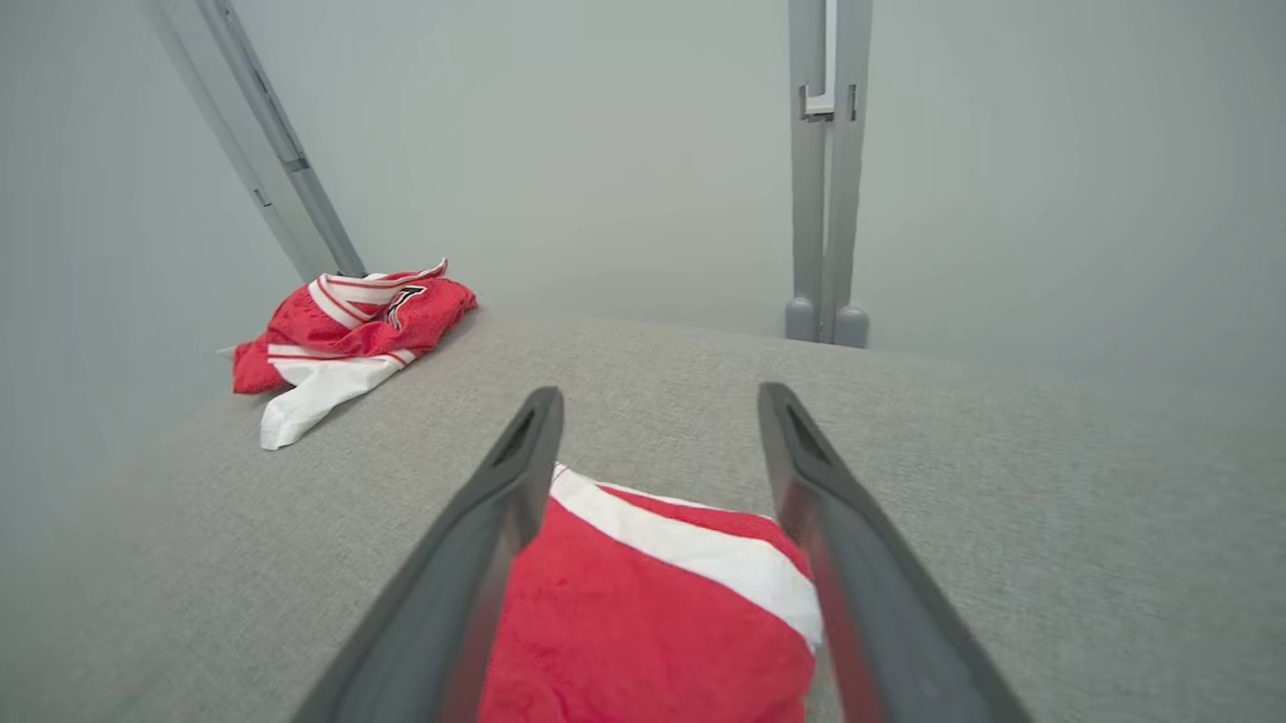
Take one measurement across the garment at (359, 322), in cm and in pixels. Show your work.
Actual size ≈ 22.1 cm
Edges: (254, 393), (446, 264)
Apparent size = √((446 − 254)² + (393 − 264)²) = 231 px
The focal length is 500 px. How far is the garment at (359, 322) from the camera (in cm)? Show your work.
Distance = focal length × actual size ÷ apparent size = 500 × 22.1 ÷ 231 = 47.8 cm
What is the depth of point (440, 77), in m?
0.752
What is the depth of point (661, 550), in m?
0.201
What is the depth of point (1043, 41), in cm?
42.1
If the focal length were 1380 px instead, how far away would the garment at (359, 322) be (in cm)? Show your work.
Distance = focal length × actual size ÷ apparent size = 1380 × 22.1 ÷ 231 = 132.0 cm
